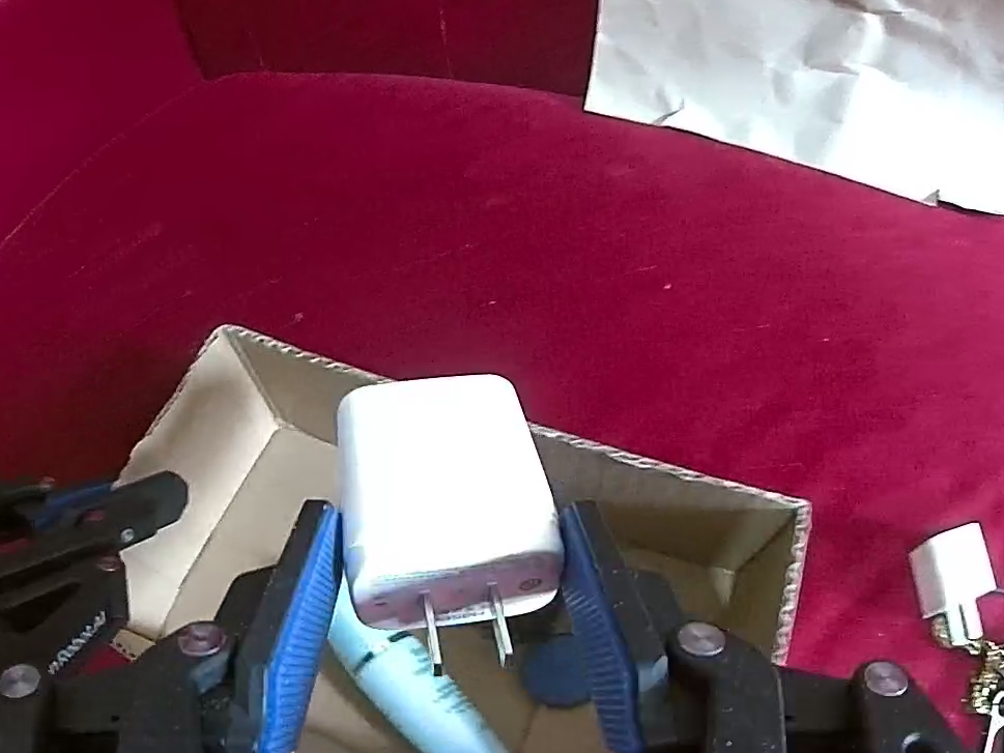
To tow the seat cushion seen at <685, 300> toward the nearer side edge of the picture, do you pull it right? yes
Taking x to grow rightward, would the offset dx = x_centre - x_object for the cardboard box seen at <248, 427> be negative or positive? positive
